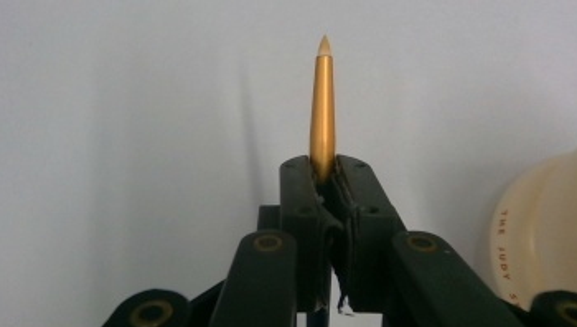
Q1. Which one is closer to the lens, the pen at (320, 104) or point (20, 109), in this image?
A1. the pen at (320, 104)

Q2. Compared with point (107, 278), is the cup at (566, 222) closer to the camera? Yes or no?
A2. yes

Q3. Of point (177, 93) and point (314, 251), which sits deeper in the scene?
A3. point (177, 93)

